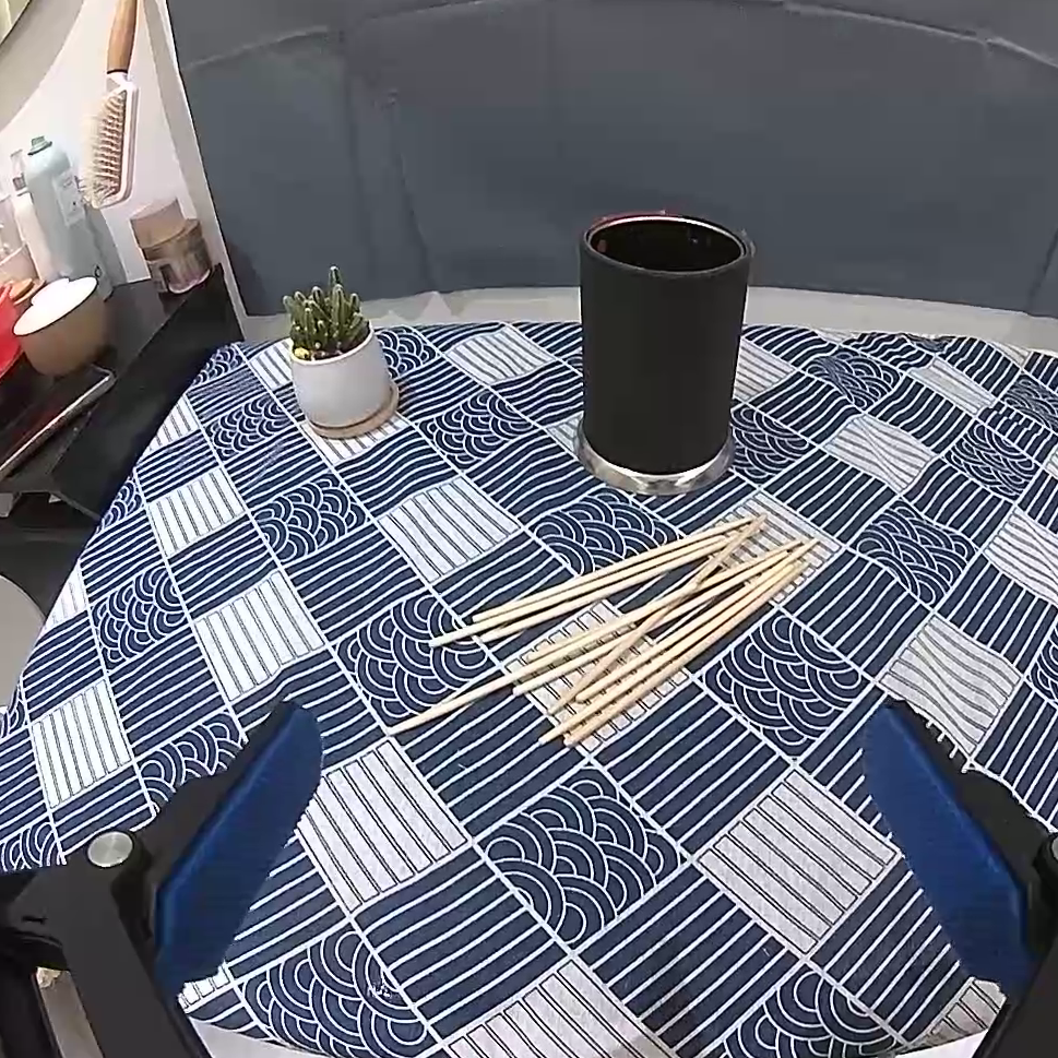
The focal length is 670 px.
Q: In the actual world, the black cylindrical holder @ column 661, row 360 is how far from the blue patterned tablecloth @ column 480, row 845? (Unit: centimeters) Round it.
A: 29
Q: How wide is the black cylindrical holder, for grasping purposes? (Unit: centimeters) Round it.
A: 10
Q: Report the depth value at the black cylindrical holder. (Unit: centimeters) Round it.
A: 40
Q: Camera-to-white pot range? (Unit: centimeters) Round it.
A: 47
